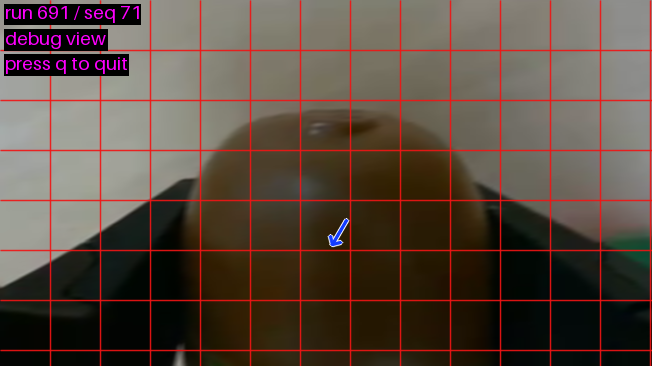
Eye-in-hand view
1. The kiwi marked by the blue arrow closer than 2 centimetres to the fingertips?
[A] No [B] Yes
[A]
